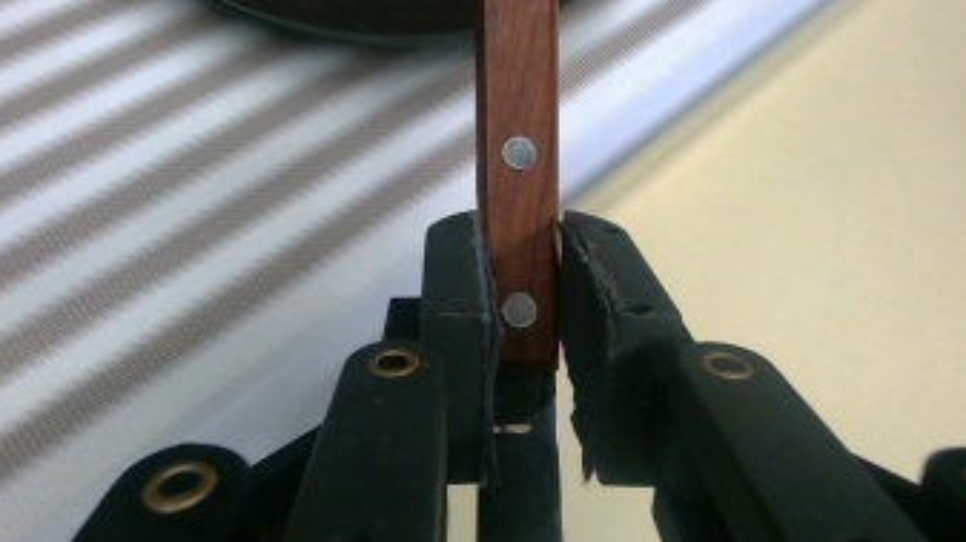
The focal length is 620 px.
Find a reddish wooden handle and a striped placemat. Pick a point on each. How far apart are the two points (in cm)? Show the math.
Reddish wooden handle: pixel (523, 259), depth ≈ 9.5 cm
Striped placemat: pixel (161, 179), depth ≈ 18.7 cm
Difference in the image plane ≈ 10.2 cm
Depth difference = 18.7 - 9.5 = 9.2 cm
Total distance = √(difference in the image plane² + depth difference²) = √(10.2² + 9.2²) = 13.7 cm
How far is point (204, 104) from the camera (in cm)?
19.9
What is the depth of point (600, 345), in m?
0.075
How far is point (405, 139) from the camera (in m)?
0.206
